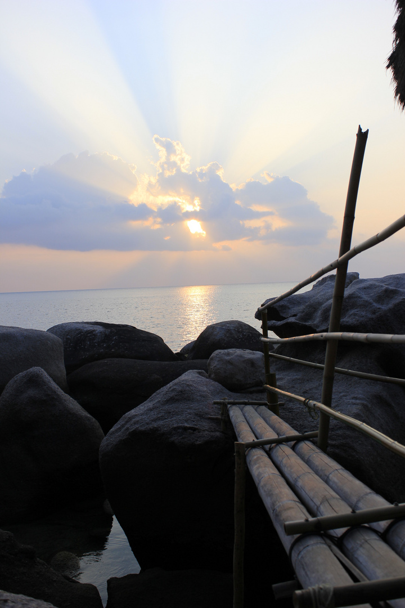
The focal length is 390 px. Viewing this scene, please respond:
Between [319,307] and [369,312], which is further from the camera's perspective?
[319,307]

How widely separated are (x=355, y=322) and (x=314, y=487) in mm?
2974

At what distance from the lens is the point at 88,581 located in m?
3.70

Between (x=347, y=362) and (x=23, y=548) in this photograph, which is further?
(x=347, y=362)

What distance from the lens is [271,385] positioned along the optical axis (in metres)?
3.56

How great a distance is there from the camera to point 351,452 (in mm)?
2762

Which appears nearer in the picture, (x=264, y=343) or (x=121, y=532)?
(x=264, y=343)

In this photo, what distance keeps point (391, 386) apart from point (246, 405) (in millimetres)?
1533

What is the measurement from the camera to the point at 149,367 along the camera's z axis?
298 inches

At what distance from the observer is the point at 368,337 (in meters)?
1.64

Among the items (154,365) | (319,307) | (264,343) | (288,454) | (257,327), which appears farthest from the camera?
(257,327)

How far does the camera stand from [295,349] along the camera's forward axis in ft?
17.7

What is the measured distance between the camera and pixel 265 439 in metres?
2.38

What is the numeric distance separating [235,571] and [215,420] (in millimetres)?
1287

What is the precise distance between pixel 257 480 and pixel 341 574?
2.72 feet

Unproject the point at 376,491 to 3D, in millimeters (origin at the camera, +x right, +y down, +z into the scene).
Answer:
(1219, 1309, 2734)

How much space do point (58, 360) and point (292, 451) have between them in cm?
608

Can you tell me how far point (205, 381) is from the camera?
4.13 m

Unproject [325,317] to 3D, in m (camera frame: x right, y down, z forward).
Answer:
(1.62, 0.17, 5.14)

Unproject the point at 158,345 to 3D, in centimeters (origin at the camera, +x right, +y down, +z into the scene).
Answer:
(-112, 106, 990)

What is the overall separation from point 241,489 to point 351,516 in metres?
0.82

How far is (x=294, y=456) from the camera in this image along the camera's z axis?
7.36 ft

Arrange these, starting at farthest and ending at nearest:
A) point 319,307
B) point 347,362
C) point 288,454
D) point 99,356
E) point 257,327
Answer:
point 257,327 → point 99,356 → point 319,307 → point 347,362 → point 288,454
